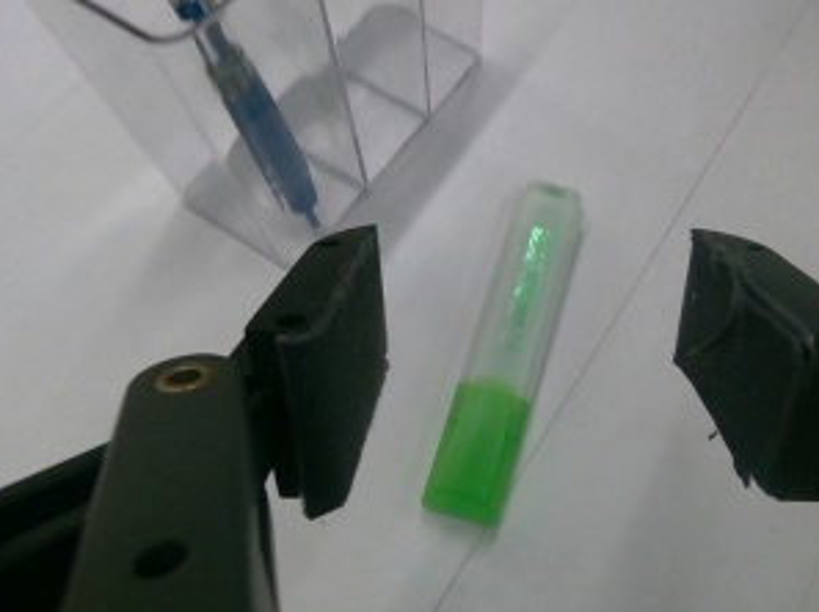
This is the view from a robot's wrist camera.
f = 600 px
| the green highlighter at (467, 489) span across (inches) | 1.0 |
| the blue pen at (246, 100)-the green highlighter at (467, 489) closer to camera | blue pen |
